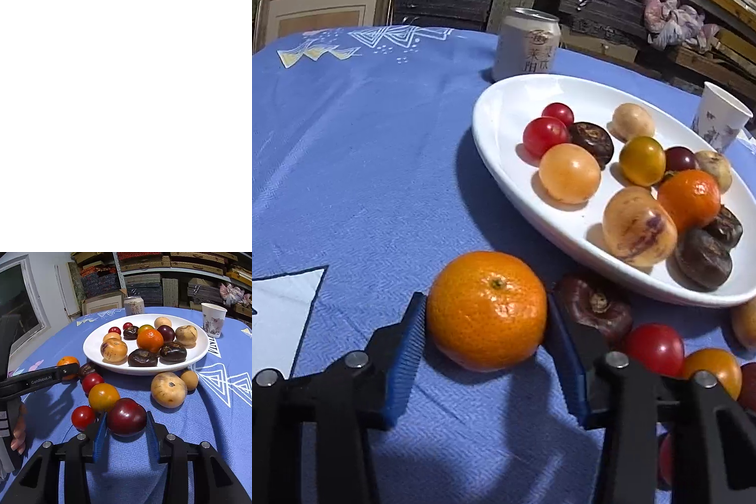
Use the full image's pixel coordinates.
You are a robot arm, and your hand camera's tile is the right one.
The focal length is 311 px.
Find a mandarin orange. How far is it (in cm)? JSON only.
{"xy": [488, 309], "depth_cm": 9.9}
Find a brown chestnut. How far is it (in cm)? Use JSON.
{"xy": [594, 304], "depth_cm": 12.8}
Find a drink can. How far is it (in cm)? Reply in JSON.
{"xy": [528, 43], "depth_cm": 26.9}
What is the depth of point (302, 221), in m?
0.157
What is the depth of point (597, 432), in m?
0.106
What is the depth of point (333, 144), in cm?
20.6
